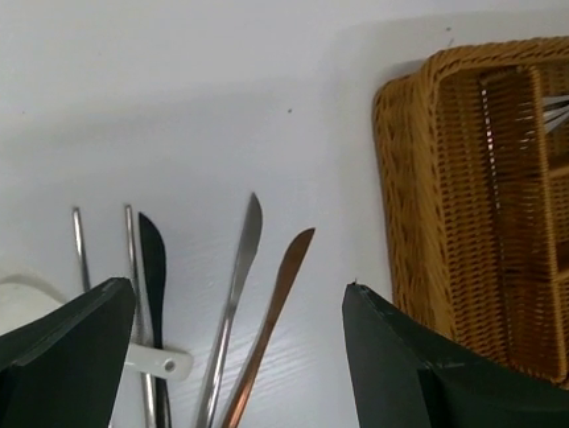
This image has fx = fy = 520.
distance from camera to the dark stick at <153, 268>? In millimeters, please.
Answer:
Approximately 312mm.
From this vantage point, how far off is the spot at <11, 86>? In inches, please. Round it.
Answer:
Depth: 11in.
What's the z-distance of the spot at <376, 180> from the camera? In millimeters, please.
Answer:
The camera is 403mm from the spot at <376, 180>.
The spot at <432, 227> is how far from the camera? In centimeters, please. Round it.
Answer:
The spot at <432, 227> sits about 35cm away.
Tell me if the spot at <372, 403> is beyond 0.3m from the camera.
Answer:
no
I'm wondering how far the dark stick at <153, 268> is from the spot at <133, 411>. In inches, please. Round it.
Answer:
3in
